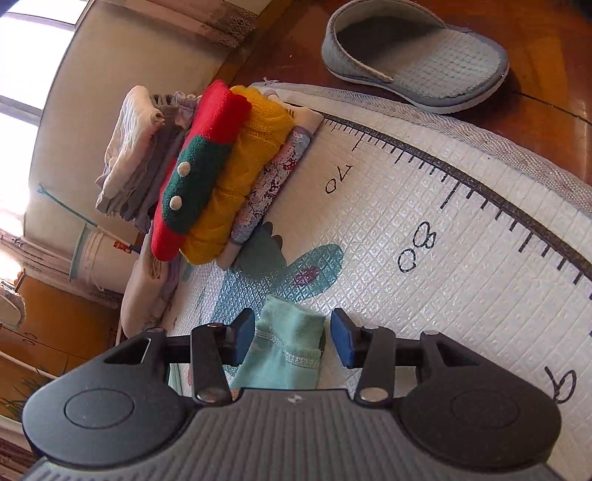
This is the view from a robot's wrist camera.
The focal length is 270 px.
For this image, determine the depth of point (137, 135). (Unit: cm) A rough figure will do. 35
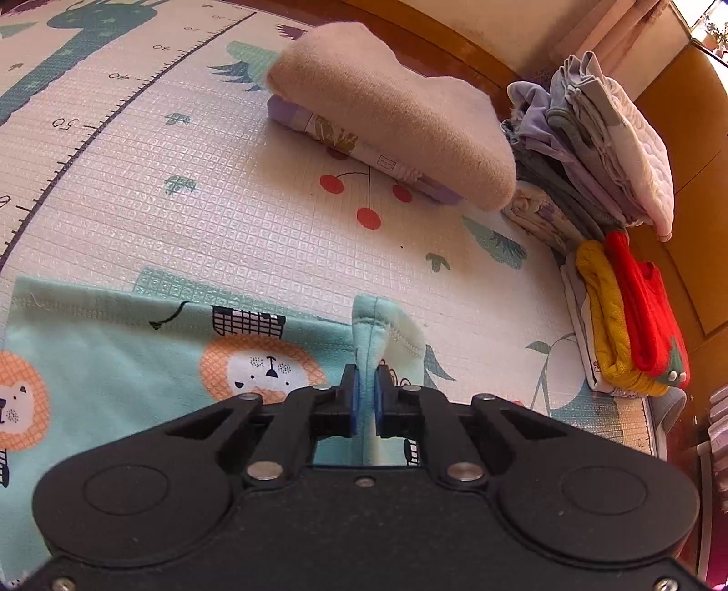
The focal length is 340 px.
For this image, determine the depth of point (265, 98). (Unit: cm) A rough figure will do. 32
